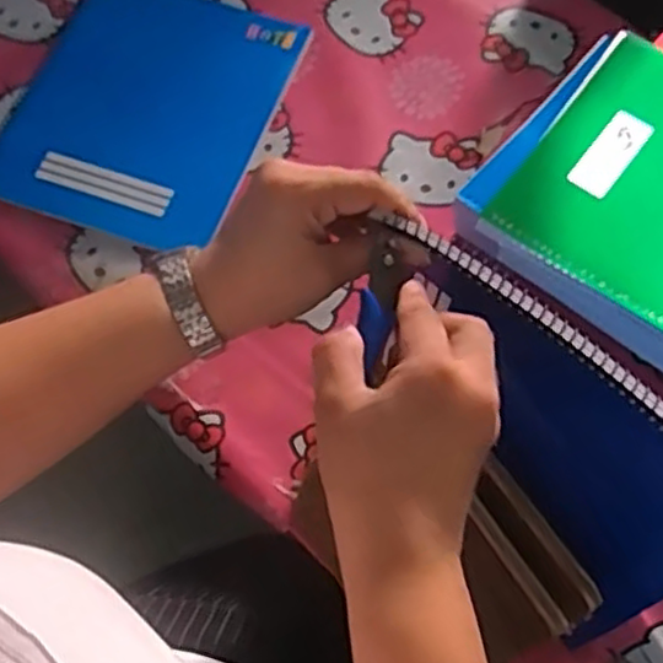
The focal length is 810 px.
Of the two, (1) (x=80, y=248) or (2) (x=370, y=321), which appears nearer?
(2) (x=370, y=321)

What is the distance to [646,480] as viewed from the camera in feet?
1.55

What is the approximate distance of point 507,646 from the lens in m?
0.49

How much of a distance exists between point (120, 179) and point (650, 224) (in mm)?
409

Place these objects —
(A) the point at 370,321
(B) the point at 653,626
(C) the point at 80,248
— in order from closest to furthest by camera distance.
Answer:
(A) the point at 370,321 → (B) the point at 653,626 → (C) the point at 80,248

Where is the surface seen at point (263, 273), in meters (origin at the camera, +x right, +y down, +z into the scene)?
(-0.034, -0.028, 0.420)

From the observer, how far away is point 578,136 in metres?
0.57

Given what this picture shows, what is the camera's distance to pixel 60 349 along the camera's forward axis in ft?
1.36

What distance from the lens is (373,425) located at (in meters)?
0.34

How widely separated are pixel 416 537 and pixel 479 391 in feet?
0.22

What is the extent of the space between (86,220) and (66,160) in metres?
0.06

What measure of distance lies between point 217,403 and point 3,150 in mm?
287

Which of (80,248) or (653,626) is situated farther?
(80,248)

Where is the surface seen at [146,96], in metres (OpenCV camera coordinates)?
(-0.155, -0.195, 0.722)

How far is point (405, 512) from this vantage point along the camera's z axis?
328mm

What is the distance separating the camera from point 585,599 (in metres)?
0.42

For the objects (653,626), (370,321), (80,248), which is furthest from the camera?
(80,248)

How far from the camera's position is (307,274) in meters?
0.42

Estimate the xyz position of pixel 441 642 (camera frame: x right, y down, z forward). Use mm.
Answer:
(44, 125, 309)

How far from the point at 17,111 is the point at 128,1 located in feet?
0.48

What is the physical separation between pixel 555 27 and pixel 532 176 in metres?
0.26

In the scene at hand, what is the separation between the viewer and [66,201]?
0.68m
